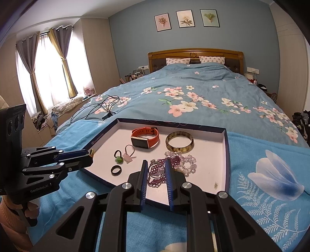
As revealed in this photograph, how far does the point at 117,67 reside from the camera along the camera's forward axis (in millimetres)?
2525

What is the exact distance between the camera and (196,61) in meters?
1.66

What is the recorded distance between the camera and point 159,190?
0.577ft

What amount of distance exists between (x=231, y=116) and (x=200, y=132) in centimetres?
33.6

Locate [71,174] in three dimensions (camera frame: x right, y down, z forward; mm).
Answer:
(-200, 95, 220)

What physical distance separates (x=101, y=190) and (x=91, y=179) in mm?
39

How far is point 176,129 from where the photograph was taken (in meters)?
0.28

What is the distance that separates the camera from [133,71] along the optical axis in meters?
2.43

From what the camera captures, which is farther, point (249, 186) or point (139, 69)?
point (139, 69)

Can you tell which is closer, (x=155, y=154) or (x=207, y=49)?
(x=155, y=154)

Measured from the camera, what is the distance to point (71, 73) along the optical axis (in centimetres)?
178.5

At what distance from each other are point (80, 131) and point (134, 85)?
3.230ft

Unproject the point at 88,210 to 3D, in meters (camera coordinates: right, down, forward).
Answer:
(-0.039, 0.044, 0.050)

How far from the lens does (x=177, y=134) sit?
282 millimetres

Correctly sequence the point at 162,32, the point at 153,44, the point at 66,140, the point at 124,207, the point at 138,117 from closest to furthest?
1. the point at 124,207
2. the point at 66,140
3. the point at 138,117
4. the point at 162,32
5. the point at 153,44

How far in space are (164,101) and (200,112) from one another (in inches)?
7.59

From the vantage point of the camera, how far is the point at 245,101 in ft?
2.04
